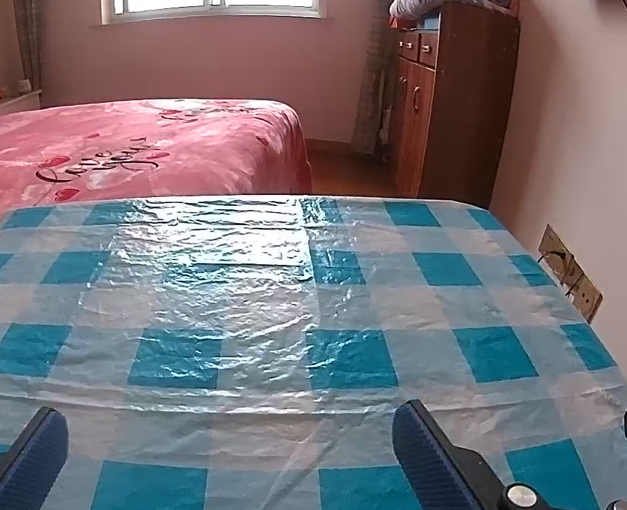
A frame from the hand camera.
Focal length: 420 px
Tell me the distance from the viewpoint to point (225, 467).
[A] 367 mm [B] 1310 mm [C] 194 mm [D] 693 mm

C

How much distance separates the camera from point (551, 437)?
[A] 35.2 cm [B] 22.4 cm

B

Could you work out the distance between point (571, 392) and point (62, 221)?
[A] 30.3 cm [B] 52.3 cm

B

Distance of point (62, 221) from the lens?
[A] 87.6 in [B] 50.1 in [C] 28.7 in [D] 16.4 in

D

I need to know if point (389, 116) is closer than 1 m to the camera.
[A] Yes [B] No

B

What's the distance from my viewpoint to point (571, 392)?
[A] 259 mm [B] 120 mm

A

